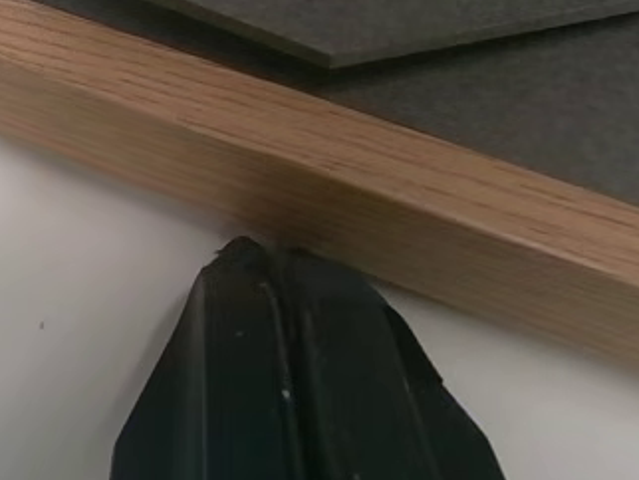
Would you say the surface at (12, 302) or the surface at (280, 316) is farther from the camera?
The surface at (12, 302).
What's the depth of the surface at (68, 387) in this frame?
93 mm.
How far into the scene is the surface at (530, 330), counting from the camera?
94 mm.
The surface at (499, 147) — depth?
87 mm.
